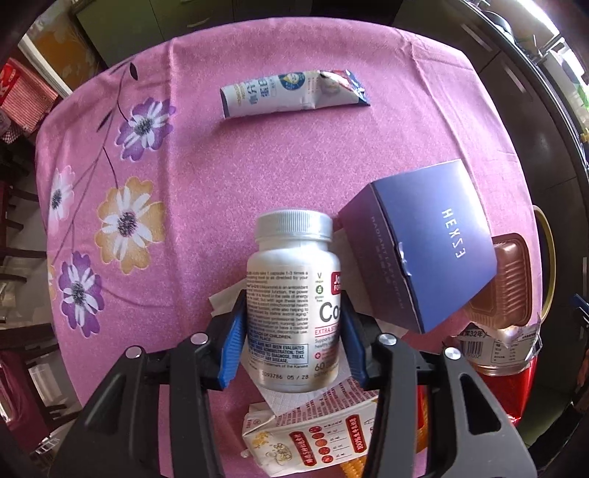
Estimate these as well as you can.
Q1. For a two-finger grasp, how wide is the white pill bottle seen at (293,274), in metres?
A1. My estimate is 0.043 m.

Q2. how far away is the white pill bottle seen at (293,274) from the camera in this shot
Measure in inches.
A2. That's 3.7 in.

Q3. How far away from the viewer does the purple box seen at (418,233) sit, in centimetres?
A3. That's 9.5 cm.

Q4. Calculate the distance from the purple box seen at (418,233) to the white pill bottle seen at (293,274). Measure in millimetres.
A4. approx 61 mm

